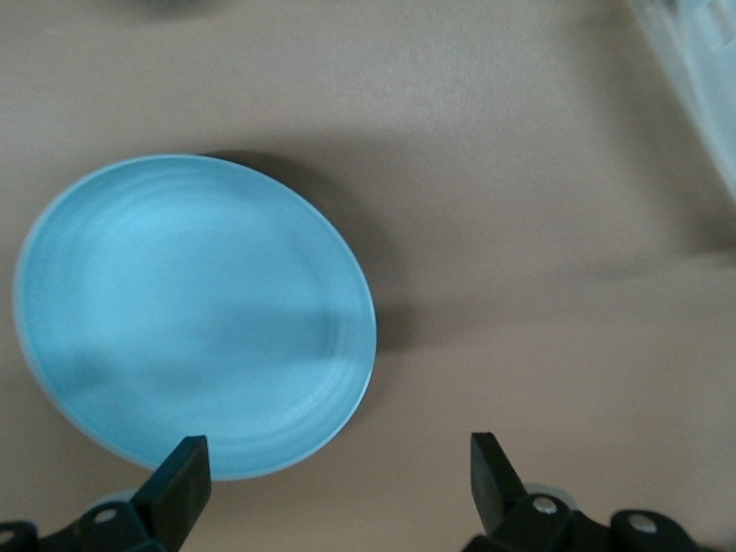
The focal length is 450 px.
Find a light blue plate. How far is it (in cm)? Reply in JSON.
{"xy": [192, 301], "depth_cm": 26.8}
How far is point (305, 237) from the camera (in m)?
0.253
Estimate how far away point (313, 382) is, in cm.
28.4
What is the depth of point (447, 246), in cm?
25.8
